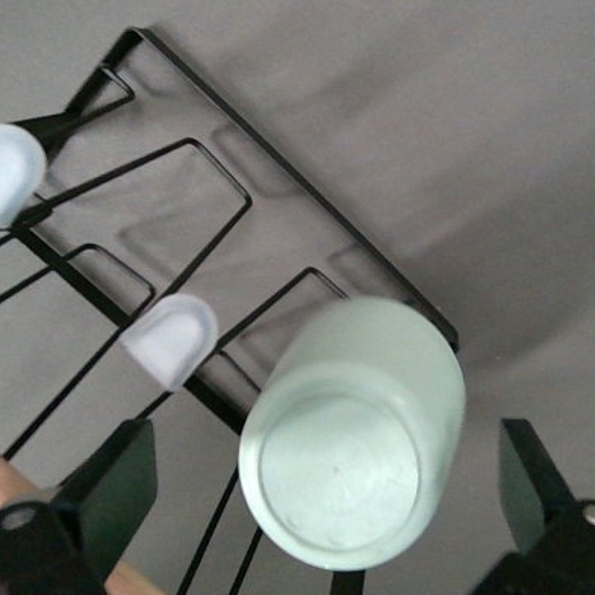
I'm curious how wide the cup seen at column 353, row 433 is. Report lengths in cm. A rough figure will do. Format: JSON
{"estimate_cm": 6}

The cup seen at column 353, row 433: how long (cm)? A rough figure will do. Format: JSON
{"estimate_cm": 10}

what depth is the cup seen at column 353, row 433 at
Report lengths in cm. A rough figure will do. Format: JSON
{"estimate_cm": 17}

